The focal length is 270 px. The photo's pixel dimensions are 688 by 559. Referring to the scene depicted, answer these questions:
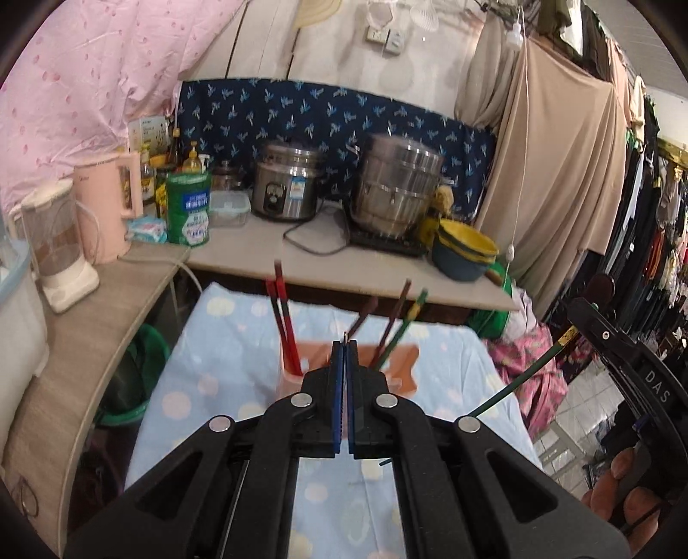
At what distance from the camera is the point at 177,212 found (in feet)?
1.798

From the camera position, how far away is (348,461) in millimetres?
310

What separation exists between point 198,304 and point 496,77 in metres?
1.417

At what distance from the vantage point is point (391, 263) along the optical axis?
0.814 m

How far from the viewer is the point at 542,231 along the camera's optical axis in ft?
3.427

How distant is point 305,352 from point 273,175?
652mm

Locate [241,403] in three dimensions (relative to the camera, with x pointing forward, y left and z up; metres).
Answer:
(0.341, 0.154, -0.185)

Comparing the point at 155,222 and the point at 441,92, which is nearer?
the point at 155,222

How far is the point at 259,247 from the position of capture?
0.708 meters

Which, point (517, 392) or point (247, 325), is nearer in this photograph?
point (247, 325)

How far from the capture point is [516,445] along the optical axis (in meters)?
0.358

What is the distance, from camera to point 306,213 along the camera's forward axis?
90.1 cm

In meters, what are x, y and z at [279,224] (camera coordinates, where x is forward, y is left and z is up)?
(0.864, 0.220, 0.185)

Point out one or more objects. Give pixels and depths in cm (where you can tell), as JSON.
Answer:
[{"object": "rice cooker", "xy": [286, 185], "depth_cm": 79.1}, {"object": "blender", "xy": [54, 245]}, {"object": "green canister", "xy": [188, 209], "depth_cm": 55.4}, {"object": "steel steamer pot", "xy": [398, 189], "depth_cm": 74.8}, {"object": "pink kettle", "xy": [110, 202]}, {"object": "counter", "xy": [267, 250], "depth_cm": 70.3}]

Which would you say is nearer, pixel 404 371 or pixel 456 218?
pixel 404 371

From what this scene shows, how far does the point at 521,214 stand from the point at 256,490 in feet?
4.542

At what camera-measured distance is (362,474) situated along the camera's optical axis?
296 mm

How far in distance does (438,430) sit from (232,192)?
0.950 meters
